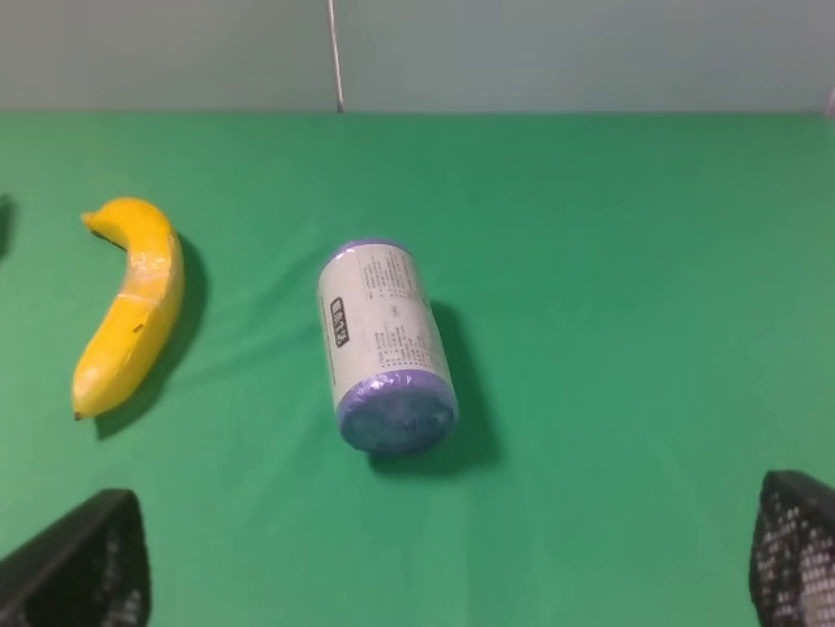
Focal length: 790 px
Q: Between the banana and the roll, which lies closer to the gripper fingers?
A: Comparing distances from the fingertips to the banana and to the roll, the shorter one belongs to the roll.
